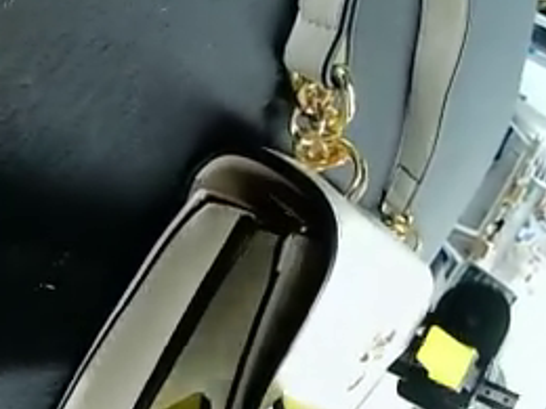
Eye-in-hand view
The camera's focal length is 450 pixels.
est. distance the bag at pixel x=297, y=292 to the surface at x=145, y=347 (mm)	42
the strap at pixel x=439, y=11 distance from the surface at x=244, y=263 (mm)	137
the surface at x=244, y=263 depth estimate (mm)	107
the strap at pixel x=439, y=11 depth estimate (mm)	166
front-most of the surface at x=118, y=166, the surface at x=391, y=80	surface at x=118, y=166
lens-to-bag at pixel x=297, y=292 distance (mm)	102
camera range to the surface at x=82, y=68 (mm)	70
